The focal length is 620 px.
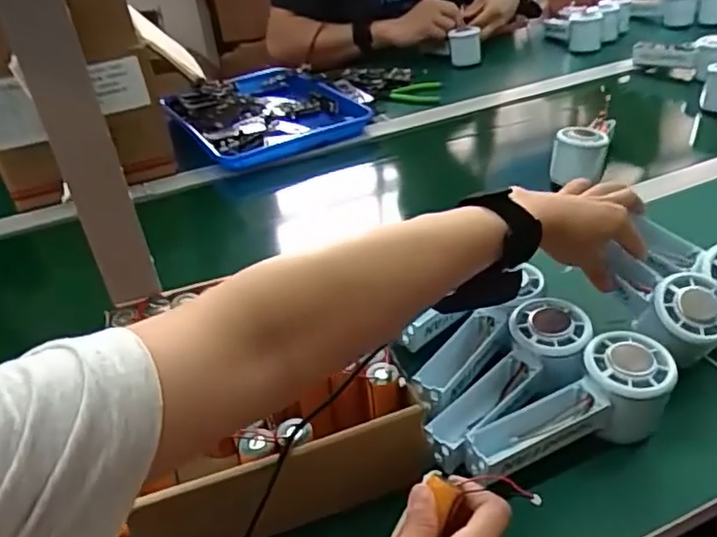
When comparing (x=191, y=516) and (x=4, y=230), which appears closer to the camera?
(x=191, y=516)

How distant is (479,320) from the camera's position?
0.495m

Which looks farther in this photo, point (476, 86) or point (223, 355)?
point (476, 86)

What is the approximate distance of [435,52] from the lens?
112.4 centimetres

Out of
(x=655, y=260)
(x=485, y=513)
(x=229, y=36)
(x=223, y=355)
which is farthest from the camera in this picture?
(x=229, y=36)

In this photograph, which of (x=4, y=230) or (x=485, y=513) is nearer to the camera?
(x=485, y=513)

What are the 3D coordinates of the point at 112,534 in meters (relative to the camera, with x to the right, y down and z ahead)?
(-0.095, 0.103, 0.240)

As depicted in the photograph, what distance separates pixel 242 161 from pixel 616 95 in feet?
2.102

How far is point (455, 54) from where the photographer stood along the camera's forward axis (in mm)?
1108

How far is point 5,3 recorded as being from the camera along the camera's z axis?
367mm

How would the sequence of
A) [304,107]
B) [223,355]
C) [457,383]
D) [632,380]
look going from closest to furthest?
[223,355]
[632,380]
[457,383]
[304,107]

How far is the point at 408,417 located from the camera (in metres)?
0.377

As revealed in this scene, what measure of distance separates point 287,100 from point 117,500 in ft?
2.869

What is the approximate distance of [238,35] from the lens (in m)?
2.539

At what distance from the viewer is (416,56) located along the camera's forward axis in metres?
1.136

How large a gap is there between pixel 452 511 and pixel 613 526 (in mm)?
114

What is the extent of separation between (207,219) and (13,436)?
655 mm

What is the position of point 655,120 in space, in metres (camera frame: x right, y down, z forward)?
(0.492, -0.246, 1.029)

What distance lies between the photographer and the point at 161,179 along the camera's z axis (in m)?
0.843

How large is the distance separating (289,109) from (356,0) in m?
0.454

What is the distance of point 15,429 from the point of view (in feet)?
0.696

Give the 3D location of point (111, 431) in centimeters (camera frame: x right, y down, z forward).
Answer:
(-9.2, 6.0, 23.0)

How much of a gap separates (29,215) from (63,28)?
1.538 feet
